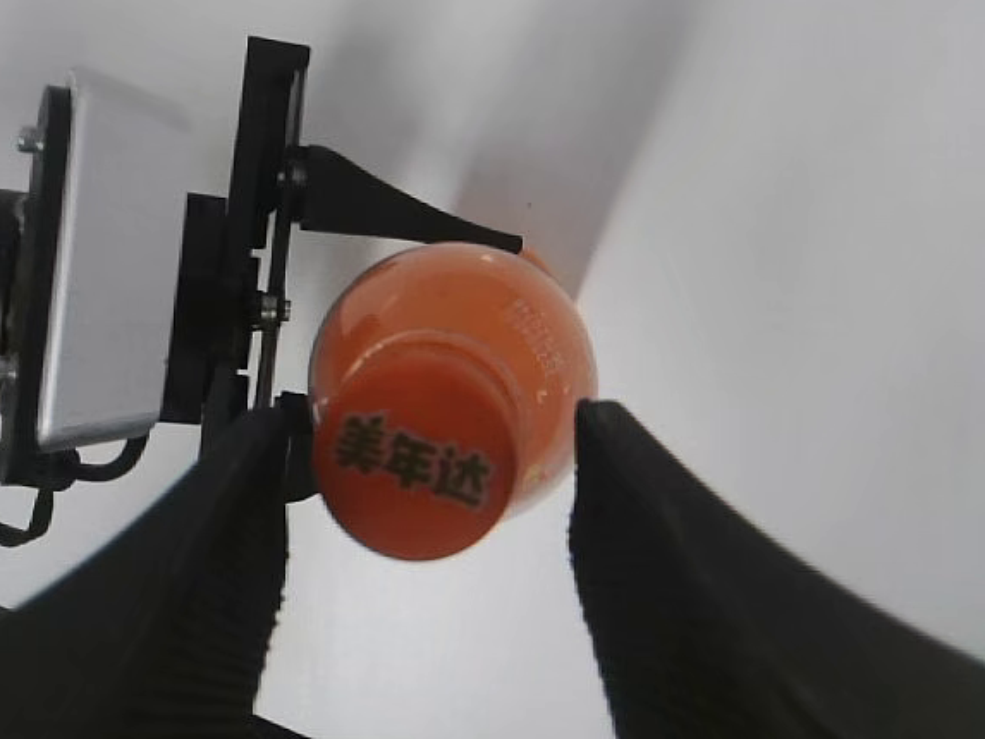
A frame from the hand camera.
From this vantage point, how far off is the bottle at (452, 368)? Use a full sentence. Seen from the camera, the bottle at (452, 368) lies at a depth of 12cm.
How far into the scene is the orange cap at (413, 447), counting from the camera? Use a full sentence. The range from the camera to the orange cap at (413, 447) is 12cm.
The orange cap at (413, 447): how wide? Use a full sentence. The breadth of the orange cap at (413, 447) is about 3cm.
